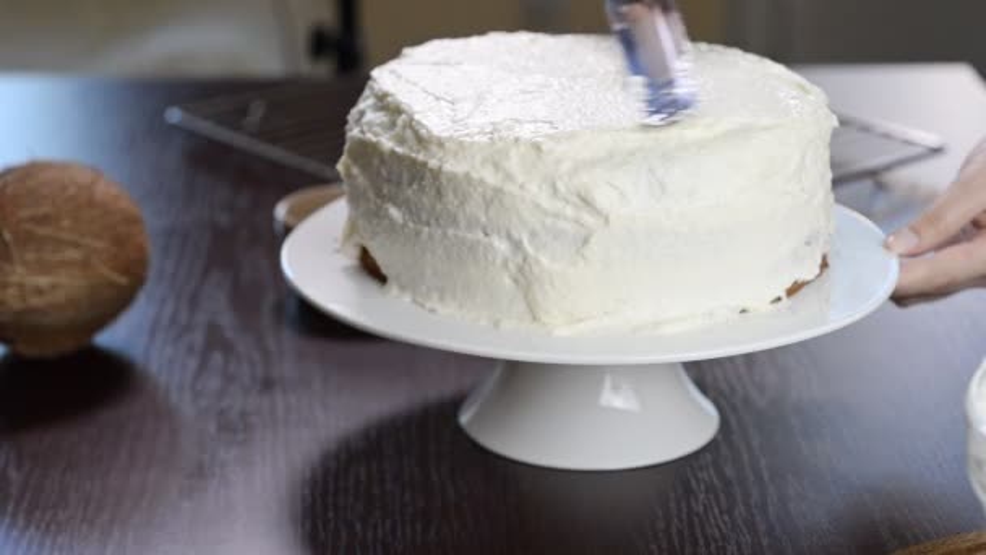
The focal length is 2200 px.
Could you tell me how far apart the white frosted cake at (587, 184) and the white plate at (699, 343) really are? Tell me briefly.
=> Estimated: 9 cm.
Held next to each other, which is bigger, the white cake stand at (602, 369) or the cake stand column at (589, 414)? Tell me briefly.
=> The white cake stand wins.
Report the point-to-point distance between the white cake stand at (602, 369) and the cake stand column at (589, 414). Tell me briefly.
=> I'd say 2 cm.
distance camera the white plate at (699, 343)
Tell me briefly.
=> About 98 cm from the camera.
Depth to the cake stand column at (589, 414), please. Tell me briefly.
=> That's 107 cm.
